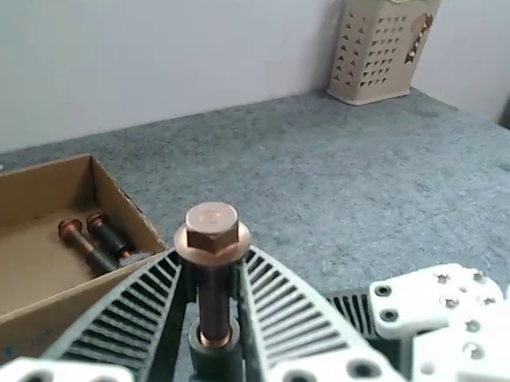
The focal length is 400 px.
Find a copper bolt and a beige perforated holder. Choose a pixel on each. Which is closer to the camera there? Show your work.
Copper bolt: at (212, 232), depth ≈ 10.9 cm
Beige perforated holder: at (385, 41), depth ≈ 58.7 cm
Compare the depths: 10.9 < 58.7
Answer: copper bolt
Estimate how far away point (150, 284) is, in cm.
10.7
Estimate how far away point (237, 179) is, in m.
0.44
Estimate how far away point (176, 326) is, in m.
0.10
